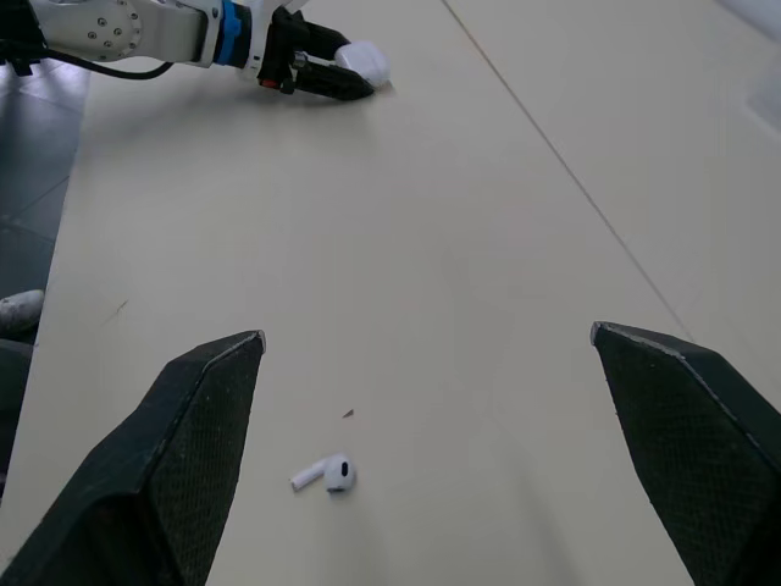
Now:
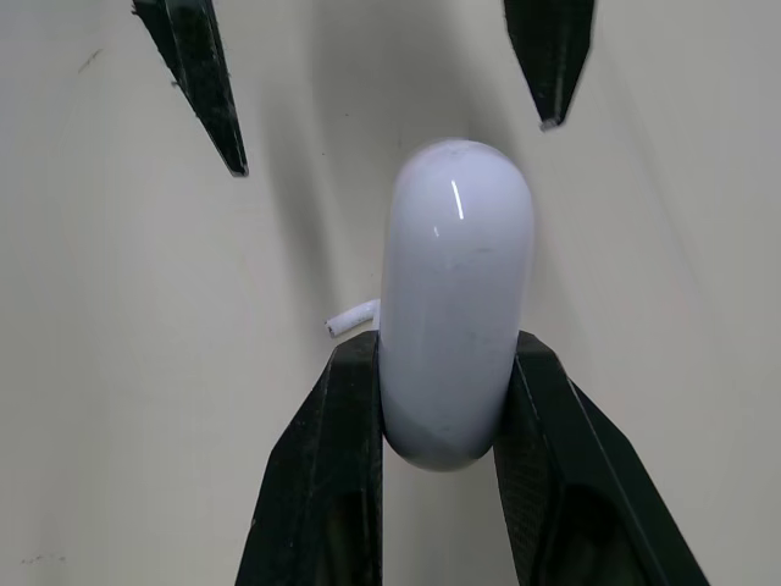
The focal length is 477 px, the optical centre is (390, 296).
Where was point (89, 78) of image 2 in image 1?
[124, 303]
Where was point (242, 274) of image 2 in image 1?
hidden
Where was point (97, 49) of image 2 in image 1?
[131, 284]
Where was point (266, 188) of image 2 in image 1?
hidden
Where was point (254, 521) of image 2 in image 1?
on the gripper
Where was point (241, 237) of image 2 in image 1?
hidden
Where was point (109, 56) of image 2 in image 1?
[139, 288]
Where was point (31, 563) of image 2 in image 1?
out of view
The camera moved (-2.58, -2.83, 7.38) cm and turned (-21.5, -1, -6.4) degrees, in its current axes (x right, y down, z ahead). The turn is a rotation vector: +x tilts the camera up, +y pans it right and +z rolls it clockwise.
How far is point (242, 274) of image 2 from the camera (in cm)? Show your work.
Same point in image 1: hidden, so can't triangulate
Estimated depth ≈ 17.9 cm
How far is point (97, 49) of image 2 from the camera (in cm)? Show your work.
Same point in image 1: (131, 284)
Lens distortion: small
With the camera's turn undone = (131, 284) rotated by (21.5, 1, 6.4) degrees = (131, 63)
Shift in x = 131 - 97 = 34 px
Pixels from centre = 131 - 390 = -259 px
Depth = (focal length × move right - pixels from centre × move ahead) / shift = (477 × (-2.58) - (-259) × 7.38) / 34 = (-1230.66 - (-1911.42)) / 34 = 680.76 / 34 = 20.0 cm
